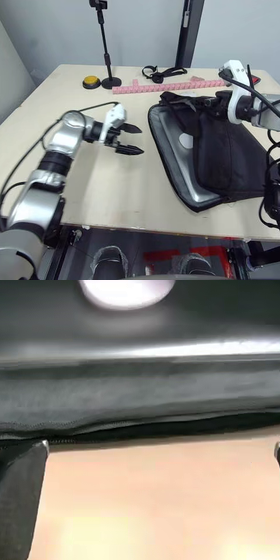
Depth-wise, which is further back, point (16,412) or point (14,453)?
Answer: point (16,412)
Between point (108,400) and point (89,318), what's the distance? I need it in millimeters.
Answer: 44 mm
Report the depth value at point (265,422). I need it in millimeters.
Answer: 184 mm
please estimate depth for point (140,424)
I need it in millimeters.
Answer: 177 mm
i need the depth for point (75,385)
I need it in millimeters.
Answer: 162 mm
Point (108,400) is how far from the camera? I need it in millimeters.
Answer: 169 mm
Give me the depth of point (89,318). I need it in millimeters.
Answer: 172 mm
